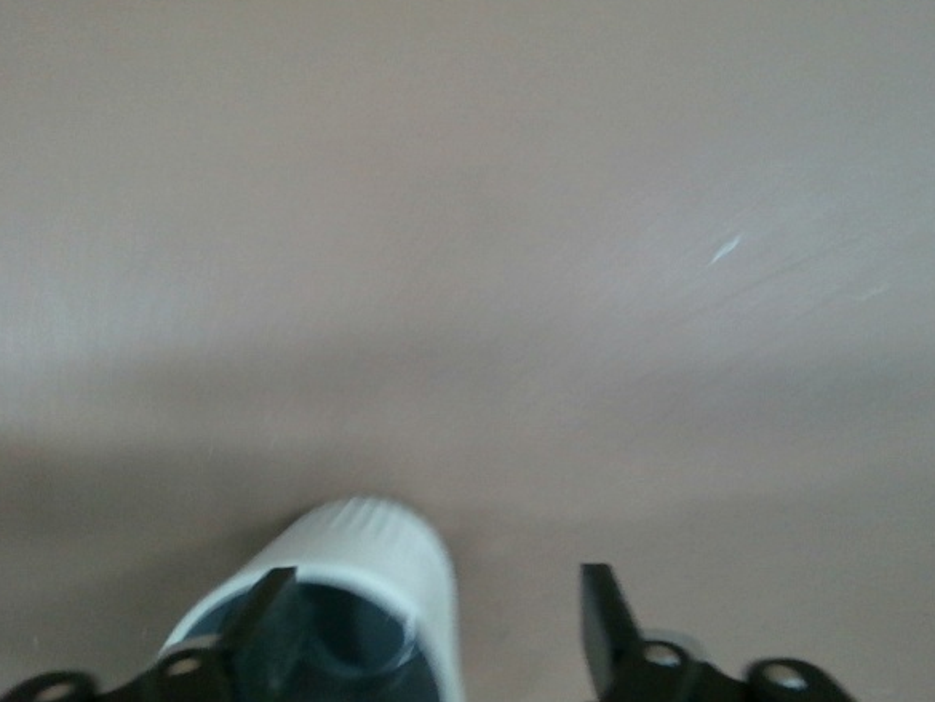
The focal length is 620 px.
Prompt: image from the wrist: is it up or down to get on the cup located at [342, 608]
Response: Down

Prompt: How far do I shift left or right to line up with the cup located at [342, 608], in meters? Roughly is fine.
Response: 0.04 metres left

